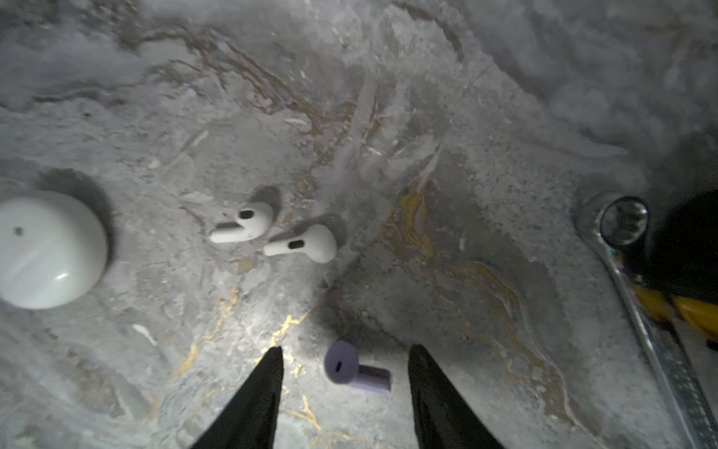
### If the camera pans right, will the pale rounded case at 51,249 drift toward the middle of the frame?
no

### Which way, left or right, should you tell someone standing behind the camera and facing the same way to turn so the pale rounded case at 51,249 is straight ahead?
left

